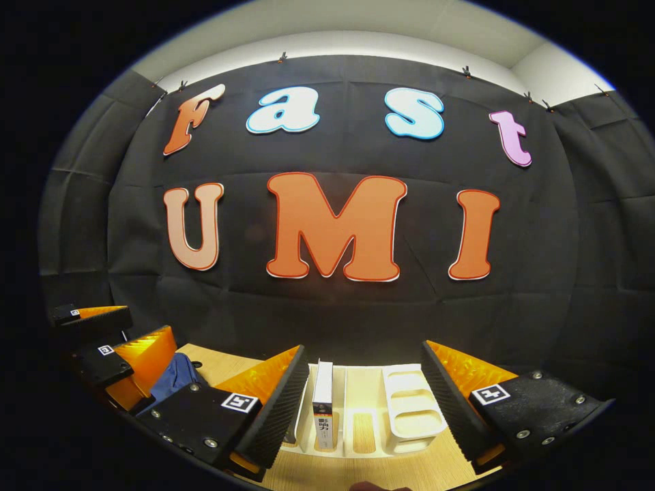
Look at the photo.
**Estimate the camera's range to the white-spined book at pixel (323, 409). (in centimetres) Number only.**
24.1

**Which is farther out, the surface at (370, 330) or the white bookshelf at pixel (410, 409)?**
surface at (370, 330)

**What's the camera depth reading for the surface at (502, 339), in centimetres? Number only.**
52.4

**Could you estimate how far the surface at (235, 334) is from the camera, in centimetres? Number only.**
66.1

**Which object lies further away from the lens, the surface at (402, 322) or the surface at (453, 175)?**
surface at (402, 322)

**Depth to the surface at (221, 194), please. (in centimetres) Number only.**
56.4

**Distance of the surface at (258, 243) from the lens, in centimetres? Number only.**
57.3

